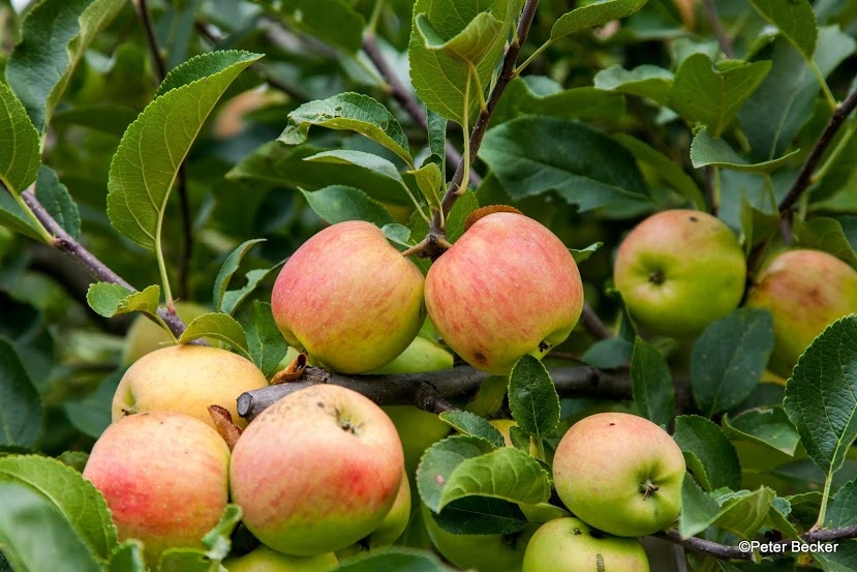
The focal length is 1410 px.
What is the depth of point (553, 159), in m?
0.761
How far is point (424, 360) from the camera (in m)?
0.660
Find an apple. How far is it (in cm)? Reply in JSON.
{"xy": [316, 471], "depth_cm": 51.9}
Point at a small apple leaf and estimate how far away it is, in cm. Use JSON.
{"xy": [349, 120], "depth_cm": 57.5}
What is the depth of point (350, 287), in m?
0.586
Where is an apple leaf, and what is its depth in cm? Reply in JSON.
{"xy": [165, 144], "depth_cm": 63.3}
